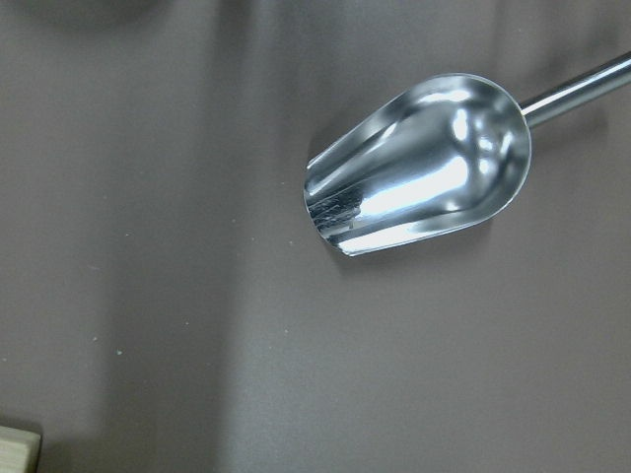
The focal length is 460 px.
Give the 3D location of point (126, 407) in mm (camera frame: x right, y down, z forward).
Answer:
(-134, 122, 321)

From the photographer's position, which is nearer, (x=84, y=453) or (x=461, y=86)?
(x=461, y=86)

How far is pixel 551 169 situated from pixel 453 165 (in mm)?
89

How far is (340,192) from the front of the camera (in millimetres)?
307

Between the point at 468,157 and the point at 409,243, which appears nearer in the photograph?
the point at 468,157

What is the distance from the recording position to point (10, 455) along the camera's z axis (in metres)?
0.303

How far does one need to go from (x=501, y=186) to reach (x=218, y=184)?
19.0cm

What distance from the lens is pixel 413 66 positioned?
0.325 m

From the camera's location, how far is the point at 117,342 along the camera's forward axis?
31.9cm

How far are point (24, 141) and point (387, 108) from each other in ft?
0.816

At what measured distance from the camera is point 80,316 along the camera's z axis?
0.318 m

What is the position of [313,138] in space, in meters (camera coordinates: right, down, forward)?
(-0.003, -0.068, 0.323)

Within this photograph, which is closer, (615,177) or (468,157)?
(468,157)

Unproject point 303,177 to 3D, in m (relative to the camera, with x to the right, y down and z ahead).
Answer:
(-0.010, -0.041, 0.323)

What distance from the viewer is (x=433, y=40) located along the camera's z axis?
326 millimetres

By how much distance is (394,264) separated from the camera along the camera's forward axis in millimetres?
327

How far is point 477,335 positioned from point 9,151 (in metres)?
0.354

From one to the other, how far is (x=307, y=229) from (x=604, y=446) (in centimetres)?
27.5

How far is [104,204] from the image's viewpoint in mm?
317

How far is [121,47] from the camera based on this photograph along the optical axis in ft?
1.036

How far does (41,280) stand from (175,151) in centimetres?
12.9
